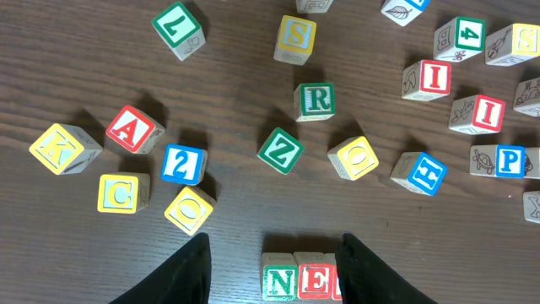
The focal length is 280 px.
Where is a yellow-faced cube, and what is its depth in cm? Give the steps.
Location: (353, 157)
Endpoints: (343, 141), (363, 175)
Apparent size = sqrt((363 - 343)^2 + (175 - 141)^2) = 39 px
Physical size: about 3.4 cm
Distance = focal length * physical size / apparent size = 280 * 3.4 / 39 = 24.4 cm
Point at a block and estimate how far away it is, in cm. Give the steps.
Location: (64, 148)
Endpoints: (46, 130), (83, 167)
Apparent size = sqrt((83 - 46)^2 + (167 - 130)^2) = 52 px
Physical size: about 4.0 cm
Distance = focal length * physical size / apparent size = 280 * 4.0 / 52 = 21.5 cm
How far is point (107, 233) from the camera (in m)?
0.244
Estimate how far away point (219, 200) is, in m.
0.255
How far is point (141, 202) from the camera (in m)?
0.228
